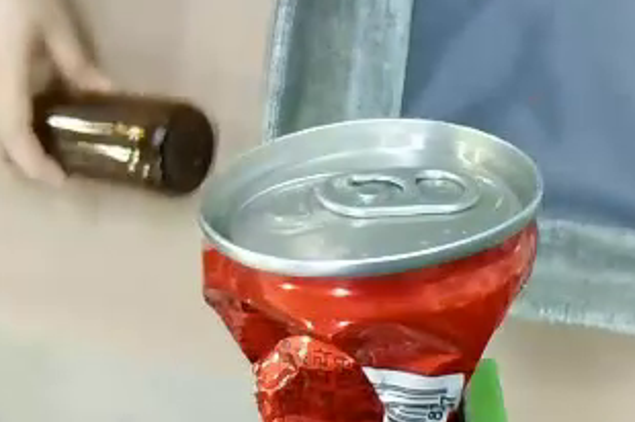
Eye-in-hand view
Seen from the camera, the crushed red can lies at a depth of 10.6 centimeters.
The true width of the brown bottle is 5.0 centimeters.
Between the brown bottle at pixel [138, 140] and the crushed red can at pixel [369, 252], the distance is 31.5 centimeters.
